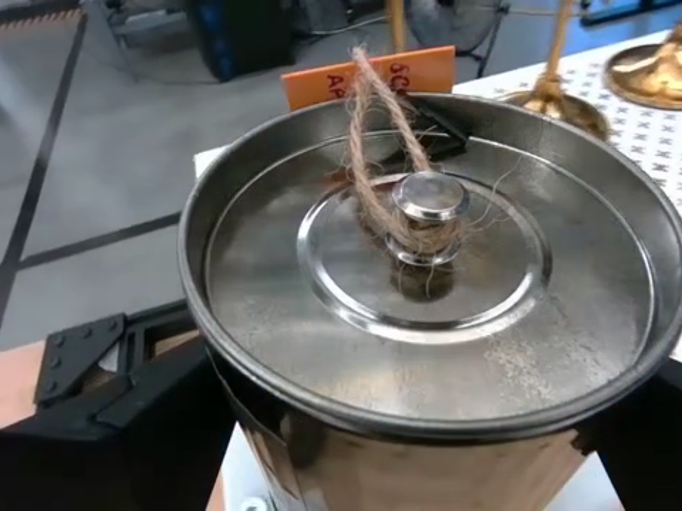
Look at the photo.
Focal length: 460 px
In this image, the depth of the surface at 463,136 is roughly 4.9 inches.
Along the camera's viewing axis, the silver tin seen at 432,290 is 3.5 inches out.
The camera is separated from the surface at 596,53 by 11.4 inches.
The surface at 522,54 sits 95.4 inches from the camera.
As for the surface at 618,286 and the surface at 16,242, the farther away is the surface at 16,242.
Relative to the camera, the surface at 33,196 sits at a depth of 83.7 inches.
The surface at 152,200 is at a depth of 77.8 inches.
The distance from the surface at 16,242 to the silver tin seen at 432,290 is 89.3 inches.
